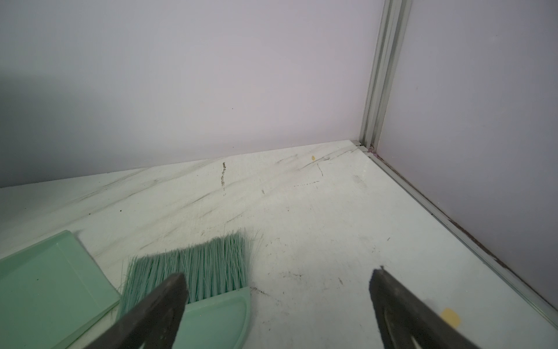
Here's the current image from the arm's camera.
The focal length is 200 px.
quick q: the spot at (49, 104) farther from cam than the spot at (222, 316)? Reply YES or NO.
YES

The spot at (48, 213) is how far from the camera, in m?
0.291

Who is nearer to the camera, the spot at (203, 96) or the spot at (146, 241)?
spot at (146, 241)

Looking at this photo, what's the depth of the spot at (146, 99), in m?
0.355

What is the depth value of the spot at (436, 172), in m?
0.324

